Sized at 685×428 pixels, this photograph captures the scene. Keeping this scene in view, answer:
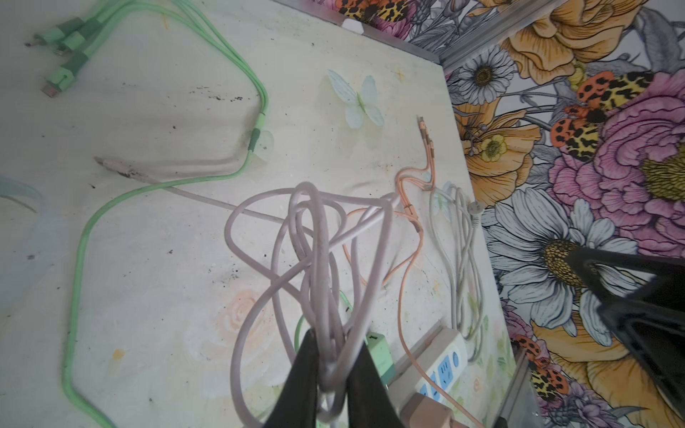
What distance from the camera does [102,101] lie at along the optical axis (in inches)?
7.20

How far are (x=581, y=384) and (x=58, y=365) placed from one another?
0.896 m

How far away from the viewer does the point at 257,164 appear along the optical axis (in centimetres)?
25.2

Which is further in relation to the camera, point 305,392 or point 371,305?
point 371,305

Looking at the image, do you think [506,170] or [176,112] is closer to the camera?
[176,112]

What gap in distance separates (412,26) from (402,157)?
0.277m

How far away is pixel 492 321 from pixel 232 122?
24.76 inches

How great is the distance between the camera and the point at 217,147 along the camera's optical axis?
0.229 m

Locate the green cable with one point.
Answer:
(79, 259)

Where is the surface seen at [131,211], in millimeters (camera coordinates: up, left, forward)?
(-4, 154, 183)

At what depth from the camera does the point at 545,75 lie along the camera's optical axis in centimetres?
51.1

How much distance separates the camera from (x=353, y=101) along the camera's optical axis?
362 millimetres

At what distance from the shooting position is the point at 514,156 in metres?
0.575

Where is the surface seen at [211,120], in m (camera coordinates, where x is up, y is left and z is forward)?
(0.077, 0.117, 0.230)

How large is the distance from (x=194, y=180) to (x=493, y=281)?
645 millimetres

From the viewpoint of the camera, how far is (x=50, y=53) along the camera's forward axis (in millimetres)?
170

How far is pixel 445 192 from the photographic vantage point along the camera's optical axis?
19.52 inches

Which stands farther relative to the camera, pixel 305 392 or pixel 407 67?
pixel 407 67
